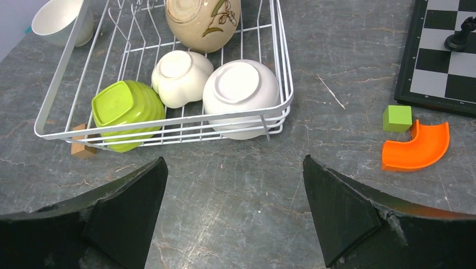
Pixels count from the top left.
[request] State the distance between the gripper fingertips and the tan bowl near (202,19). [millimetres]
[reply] 258 millimetres
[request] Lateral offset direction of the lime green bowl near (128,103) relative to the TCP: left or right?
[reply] Left
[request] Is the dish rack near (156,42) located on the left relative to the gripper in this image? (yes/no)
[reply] Yes
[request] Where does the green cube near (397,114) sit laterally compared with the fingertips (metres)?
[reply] 0.193 metres right
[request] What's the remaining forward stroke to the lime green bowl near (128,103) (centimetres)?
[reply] 15.9 centimetres
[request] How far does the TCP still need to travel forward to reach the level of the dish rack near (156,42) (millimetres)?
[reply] 361 millimetres
